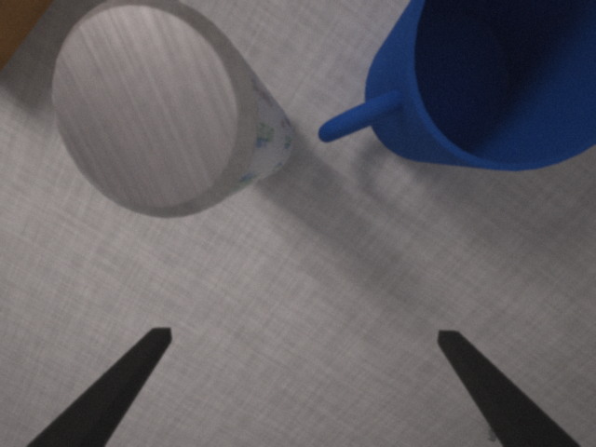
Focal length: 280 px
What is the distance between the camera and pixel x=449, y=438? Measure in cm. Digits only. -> 25.4
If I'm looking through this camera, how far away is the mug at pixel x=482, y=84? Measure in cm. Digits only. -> 17.5
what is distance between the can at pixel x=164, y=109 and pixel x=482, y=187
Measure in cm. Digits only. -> 20.8
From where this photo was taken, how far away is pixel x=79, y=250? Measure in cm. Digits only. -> 22.6
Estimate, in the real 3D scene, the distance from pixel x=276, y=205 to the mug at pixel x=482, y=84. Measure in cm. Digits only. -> 15.7
